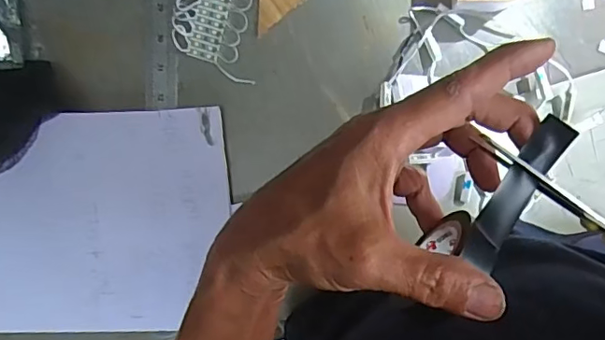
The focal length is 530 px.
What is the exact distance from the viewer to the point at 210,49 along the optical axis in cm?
47.1

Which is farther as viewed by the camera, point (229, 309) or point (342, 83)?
point (342, 83)

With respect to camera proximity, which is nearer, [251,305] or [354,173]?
[354,173]

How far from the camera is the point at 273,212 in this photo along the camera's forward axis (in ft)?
0.809

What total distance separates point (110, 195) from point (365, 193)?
1.071ft

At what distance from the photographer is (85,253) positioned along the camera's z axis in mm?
500

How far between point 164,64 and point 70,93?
8.7cm

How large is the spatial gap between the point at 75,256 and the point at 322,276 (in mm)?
347

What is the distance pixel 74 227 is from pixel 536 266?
0.394 metres

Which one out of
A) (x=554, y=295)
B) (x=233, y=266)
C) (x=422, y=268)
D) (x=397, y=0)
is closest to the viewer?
(x=422, y=268)

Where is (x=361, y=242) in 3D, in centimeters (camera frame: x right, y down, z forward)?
(2.5, 3.1, 22.5)

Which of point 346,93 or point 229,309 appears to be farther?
point 346,93

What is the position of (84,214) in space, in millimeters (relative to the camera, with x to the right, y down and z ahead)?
(-194, 41, 497)

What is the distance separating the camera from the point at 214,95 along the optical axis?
0.481 meters

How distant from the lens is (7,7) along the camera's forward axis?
0.476 m

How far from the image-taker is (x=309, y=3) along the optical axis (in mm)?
457

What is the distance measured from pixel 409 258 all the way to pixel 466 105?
7.2cm

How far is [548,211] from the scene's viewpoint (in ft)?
1.417

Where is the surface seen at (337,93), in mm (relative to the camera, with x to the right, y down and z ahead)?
(31, -65, 460)

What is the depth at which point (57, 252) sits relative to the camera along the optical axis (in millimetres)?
504

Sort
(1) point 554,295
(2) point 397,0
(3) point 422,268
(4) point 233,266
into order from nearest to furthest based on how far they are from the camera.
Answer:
(3) point 422,268
(4) point 233,266
(1) point 554,295
(2) point 397,0

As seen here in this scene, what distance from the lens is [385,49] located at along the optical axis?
17.65 inches

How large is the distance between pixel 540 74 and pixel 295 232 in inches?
11.50
